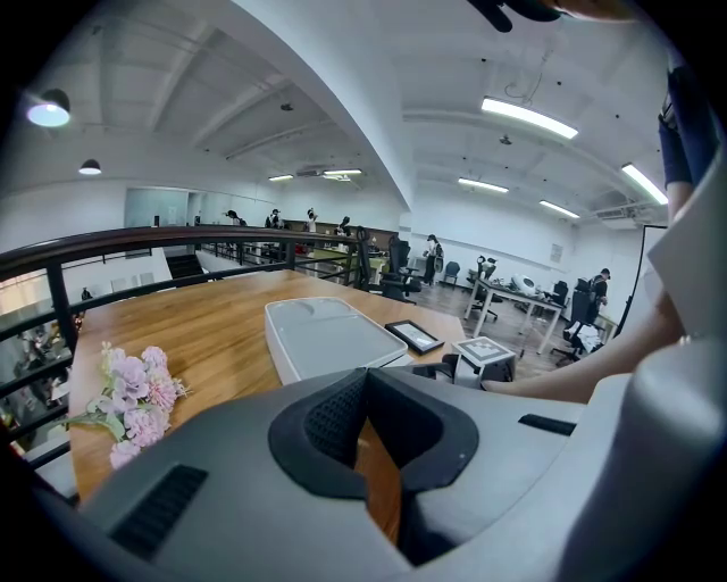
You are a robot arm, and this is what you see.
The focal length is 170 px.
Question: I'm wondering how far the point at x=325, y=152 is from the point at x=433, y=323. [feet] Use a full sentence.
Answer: The actual distance between the point at x=433, y=323 and the point at x=325, y=152 is close to 17.1 ft.

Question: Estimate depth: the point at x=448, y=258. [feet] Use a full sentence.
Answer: The point at x=448, y=258 has a depth from the camera of 16.7 ft.

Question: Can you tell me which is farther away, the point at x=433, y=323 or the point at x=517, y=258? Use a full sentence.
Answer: Of the point at x=433, y=323 and the point at x=517, y=258, the one farther from the camera is the point at x=517, y=258.

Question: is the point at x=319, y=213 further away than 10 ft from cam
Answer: Yes.

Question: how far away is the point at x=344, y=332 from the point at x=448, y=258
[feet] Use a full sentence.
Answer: Going straight from the point at x=448, y=258 to the point at x=344, y=332 covers 18.2 ft.

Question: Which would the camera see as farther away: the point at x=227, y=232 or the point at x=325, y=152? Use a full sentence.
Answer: Out of the point at x=227, y=232 and the point at x=325, y=152, the one further from the camera is the point at x=325, y=152.

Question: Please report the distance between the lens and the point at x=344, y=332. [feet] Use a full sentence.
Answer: From the lens, the point at x=344, y=332 is about 1.0 ft away.

